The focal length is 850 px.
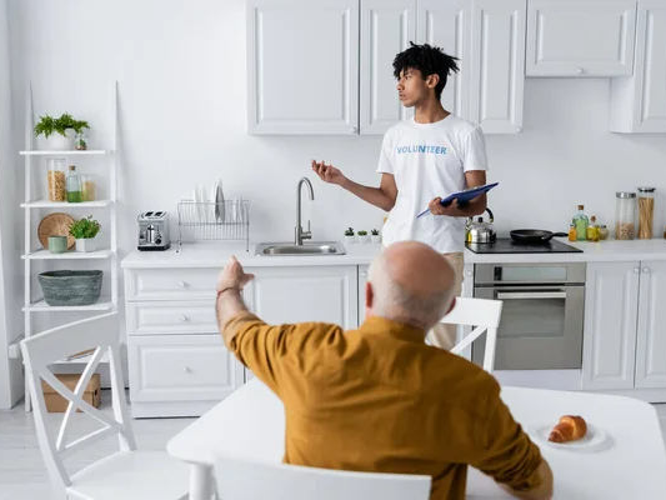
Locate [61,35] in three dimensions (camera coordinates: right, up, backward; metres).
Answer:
(-1.44, 1.13, -4.52)

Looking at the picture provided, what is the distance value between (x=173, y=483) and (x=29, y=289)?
7.49ft

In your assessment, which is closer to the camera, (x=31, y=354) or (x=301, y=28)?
(x=31, y=354)

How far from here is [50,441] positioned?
8.02 feet

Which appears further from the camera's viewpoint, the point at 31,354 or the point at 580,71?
the point at 580,71

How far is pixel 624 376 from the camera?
444cm

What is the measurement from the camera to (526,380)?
4404mm

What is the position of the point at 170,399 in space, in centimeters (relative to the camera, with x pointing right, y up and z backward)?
(-82, -75, -429)

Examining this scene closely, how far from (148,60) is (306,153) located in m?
0.98

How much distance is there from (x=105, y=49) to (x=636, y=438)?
3.52 meters

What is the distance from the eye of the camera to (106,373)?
4727mm

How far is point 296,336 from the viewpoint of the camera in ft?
5.46

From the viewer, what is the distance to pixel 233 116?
4621 mm

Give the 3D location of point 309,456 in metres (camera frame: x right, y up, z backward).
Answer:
(-0.05, -0.39, -1.62)

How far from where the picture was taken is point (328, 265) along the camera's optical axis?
4231 mm

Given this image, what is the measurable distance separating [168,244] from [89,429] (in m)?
1.03

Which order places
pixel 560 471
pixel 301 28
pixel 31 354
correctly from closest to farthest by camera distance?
pixel 560 471 → pixel 31 354 → pixel 301 28

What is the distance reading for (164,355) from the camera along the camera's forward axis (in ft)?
14.0

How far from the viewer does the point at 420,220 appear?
3490mm

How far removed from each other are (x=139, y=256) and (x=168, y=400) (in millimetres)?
738

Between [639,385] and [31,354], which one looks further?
[639,385]

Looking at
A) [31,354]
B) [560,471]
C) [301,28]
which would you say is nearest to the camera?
[560,471]

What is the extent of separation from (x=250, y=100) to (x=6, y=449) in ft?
6.63
